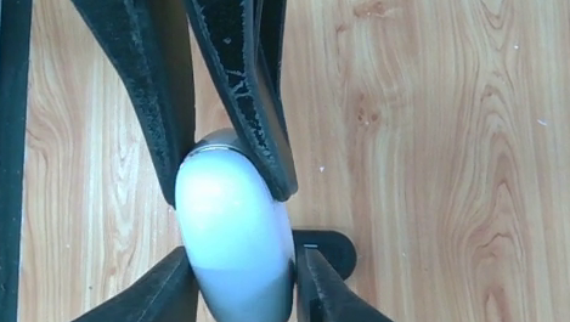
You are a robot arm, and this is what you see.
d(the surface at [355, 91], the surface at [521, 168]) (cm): 14.0
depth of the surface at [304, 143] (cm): 41.1
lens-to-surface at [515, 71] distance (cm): 42.4
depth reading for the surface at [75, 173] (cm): 40.7
